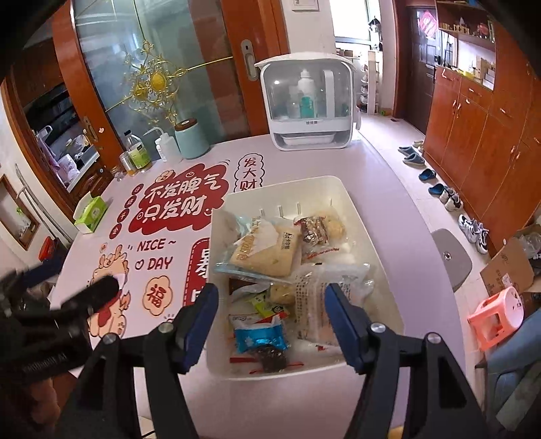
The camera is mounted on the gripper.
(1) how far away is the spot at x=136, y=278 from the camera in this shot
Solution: 38.9 cm.
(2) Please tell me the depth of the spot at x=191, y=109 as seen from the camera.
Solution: 64.4 cm.
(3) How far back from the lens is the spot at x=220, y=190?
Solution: 52.7 cm.
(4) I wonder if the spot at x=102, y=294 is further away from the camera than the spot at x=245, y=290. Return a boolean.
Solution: False
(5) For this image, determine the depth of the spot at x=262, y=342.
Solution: 23.7 cm.
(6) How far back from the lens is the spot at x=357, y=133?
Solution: 62.6 cm.
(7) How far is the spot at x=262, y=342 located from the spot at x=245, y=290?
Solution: 9.7 cm.
